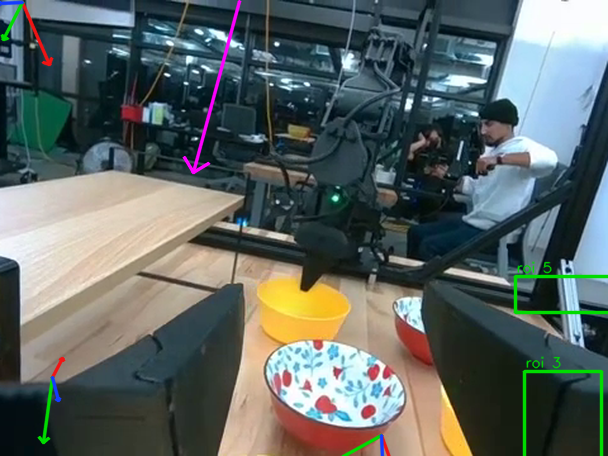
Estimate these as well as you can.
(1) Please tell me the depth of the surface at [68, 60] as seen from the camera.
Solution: Roughly 4.14 metres.
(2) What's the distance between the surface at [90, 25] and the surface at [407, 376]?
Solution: Roughly 4.81 metres.
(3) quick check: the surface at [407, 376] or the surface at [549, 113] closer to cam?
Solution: The surface at [407, 376].
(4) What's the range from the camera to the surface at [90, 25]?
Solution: Roughly 4.10 metres.
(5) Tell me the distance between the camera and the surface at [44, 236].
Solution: Roughly 0.29 metres.
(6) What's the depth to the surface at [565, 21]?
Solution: Roughly 3.51 metres.
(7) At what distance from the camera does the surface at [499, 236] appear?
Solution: Roughly 0.71 metres.
